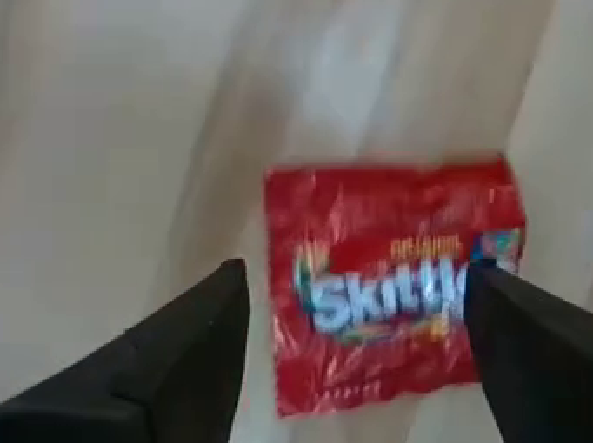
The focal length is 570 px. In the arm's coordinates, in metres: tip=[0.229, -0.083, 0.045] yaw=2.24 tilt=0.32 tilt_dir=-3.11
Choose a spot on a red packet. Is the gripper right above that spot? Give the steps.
Red packet: at (381, 228)
Spot straight below the gripper: (316, 245)
Gap right in the image ≈ 0.019 m
Gap up in the image ≈ 0.004 m
Image right, in the arm's axes = (cos(yaw), sin(yaw)) = (cos(2.24), sin(2.24)) = (-0.620, 0.784)
Image up, in the arm's axes = (-sin(yaw), cos(yaw)) = (-0.784, -0.620)
Move = gap right · image right + gap up · image up = 0.019 · (-0.620, 0.784) + 0.004 · (-0.784, -0.620) = (-0.015, 0.012) m
Goal = tip + move = (0.229, -0.083) + (-0.015, 0.012) = (0.214, -0.071) m
Distance to move = √((-0.015)² + 0.012²) = 0.019 m
Lined up (within 0.02 m)? 0.019 < 0.02, so yes
